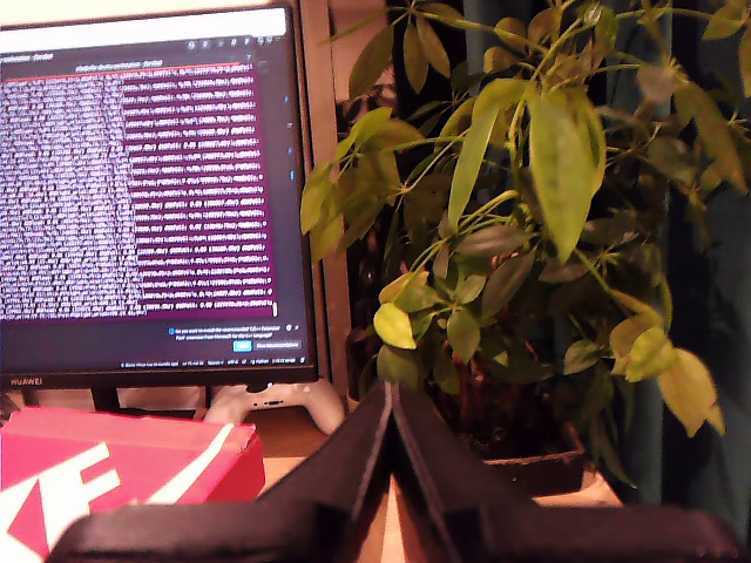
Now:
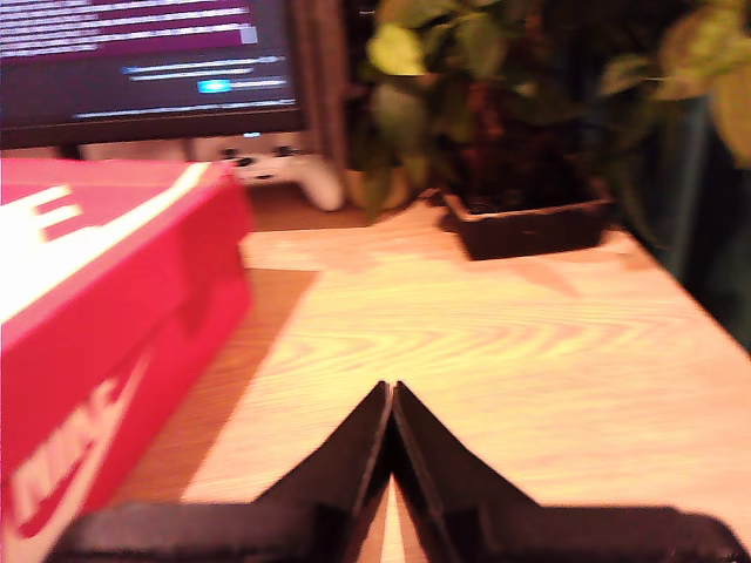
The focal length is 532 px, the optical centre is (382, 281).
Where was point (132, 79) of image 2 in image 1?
[177, 338]
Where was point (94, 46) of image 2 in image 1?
[147, 312]
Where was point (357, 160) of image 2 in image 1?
[357, 392]
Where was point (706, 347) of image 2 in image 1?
out of view
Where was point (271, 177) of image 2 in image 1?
[281, 403]
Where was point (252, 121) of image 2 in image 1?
[272, 374]
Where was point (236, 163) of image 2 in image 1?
[250, 392]
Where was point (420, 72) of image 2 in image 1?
[414, 345]
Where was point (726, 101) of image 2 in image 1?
[667, 385]
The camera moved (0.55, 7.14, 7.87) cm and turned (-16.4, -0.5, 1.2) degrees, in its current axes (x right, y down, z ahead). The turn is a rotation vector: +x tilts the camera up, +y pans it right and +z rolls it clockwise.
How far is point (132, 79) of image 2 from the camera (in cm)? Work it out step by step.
In image 1: (177, 338)
Lens distortion: small
Without the rotation = (177, 338) rotated by (16.4, 0.5, -1.2) degrees = (180, 189)
Disparity in y = 189 - 79 = 110 px
Pixels from centre = 189 - 281 = -92 px
Depth = (focal length · move down - pixels from centre · move ahead) / disparity = (532 · 7.14 - (-92) · 7.87) / 110 = (3798.48 - (-724.04)) / 110 = 4522.52 / 110 = 41.1 cm
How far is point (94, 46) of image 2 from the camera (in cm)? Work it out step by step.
In image 1: (147, 312)
Lens distortion: small
Without the rotation = (147, 312) rotated by (16.4, 0.5, -1.2) degrees = (146, 163)
Disparity in y = 163 - 46 = 117 px
Pixels from centre = 163 - 281 = -118 px
Depth = (focal length · move down - pixels from centre · move ahead) / disparity = (532 · 7.14 - (-118) · 7.87) / 117 = (3798.48 - (-928.66)) / 117 = 4727.14 / 117 = 40.4 cm
